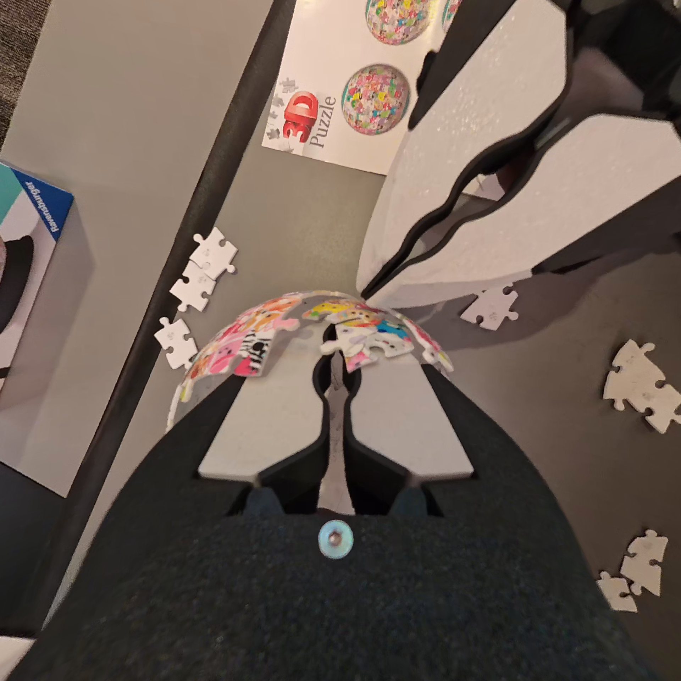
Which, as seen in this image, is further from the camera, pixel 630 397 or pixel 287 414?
pixel 630 397

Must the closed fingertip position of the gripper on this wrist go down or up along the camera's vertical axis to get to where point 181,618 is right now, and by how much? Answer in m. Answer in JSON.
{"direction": "down", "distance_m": 0.049}

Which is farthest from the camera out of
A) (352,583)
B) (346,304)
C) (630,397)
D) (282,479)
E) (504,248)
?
(630,397)

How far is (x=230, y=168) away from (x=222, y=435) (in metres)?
0.206

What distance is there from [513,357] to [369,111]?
19.4 centimetres

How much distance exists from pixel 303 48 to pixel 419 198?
0.628 ft

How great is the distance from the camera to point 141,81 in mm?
208

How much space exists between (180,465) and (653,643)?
1.110 feet

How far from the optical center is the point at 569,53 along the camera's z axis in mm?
74

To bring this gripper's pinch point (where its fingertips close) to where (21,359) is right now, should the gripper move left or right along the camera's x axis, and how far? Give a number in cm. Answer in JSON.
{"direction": "left", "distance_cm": 25.7}

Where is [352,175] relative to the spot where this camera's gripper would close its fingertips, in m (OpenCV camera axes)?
(0.010, -0.105, 0.055)

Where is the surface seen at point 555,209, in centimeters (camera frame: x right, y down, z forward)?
(6.1, -3.7, 8.1)

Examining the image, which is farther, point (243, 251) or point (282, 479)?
point (243, 251)

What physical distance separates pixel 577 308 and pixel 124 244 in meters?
0.327

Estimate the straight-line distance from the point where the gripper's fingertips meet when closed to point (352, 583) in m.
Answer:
0.110

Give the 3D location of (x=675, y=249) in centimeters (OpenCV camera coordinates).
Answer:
(21.3, -5.8, 18.2)

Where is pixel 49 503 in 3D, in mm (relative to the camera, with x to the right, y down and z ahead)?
(-241, 134, 236)

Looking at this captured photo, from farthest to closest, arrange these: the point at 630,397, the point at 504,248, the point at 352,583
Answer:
the point at 630,397 → the point at 504,248 → the point at 352,583

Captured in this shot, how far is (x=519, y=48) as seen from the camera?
0.077 meters

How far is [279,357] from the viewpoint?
0.323 feet

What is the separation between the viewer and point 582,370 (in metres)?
0.192

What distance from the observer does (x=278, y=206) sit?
0.205 metres

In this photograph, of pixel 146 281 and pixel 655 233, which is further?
pixel 146 281

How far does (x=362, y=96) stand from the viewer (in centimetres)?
19.4

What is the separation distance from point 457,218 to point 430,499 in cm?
18.6

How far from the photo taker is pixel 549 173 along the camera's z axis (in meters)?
0.080

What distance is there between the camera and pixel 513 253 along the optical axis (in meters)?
0.087
